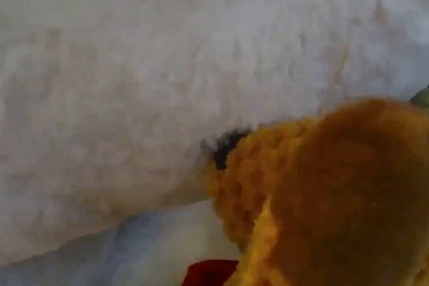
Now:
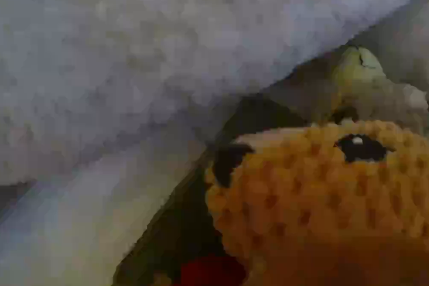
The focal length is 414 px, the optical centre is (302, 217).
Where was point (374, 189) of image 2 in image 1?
moved
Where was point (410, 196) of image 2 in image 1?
moved
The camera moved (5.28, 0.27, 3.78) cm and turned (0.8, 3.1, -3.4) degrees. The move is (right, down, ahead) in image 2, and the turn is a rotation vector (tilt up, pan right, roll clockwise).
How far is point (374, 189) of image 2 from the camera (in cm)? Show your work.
Match in image 1: it moved, so can't triangulate
Depth ≈ 8.8 cm
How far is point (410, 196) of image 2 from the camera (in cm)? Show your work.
Match in image 1: it moved, so can't triangulate
Depth ≈ 9.0 cm
